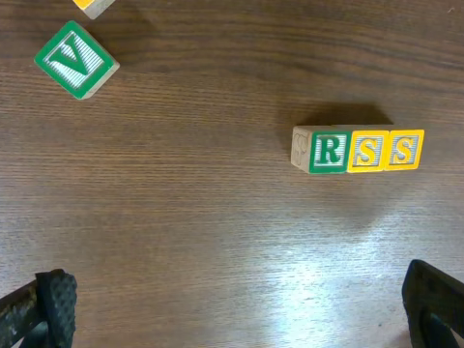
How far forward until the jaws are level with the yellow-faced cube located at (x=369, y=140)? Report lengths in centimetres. 14.0 centimetres from the fingertips.
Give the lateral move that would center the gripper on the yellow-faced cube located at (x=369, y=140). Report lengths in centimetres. Just about 10.0 centimetres right.
